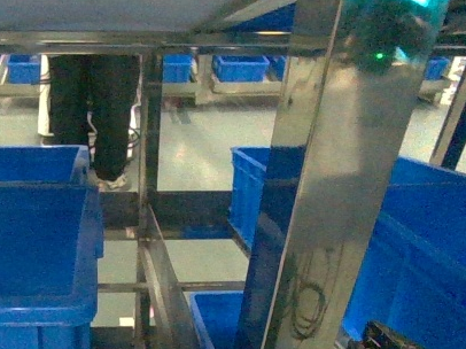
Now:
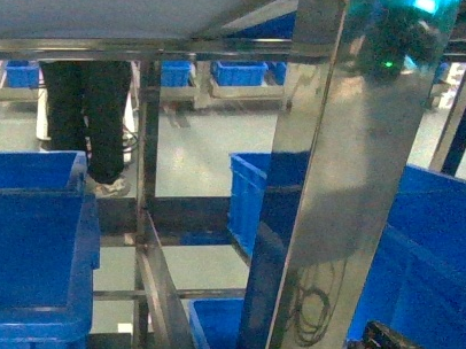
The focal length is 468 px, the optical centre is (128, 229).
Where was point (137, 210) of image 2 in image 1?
[139, 204]
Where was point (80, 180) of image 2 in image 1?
[83, 174]
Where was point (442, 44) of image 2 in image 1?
[432, 36]
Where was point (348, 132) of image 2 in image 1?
[343, 121]
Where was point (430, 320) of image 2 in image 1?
[427, 311]
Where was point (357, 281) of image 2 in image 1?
[351, 266]
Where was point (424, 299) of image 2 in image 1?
[420, 290]
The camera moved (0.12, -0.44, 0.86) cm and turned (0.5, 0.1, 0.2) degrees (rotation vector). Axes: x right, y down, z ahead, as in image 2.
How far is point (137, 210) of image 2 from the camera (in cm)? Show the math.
In image 1: (139, 204)
Lens distortion: small
With the camera's turn undone = (139, 204) rotated by (-0.5, -0.1, -0.2) degrees = (138, 208)
Parallax in y = 208 - 210 = -2 px, too small to triangulate
Depth: about 102.0 cm
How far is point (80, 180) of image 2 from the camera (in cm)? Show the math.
In image 1: (83, 174)
Lens distortion: small
With the camera's turn undone = (83, 174) rotated by (-0.5, -0.1, -0.2) degrees = (82, 178)
Parallax in x = 82 - 80 = 2 px, too small to triangulate
Depth: about 76.4 cm
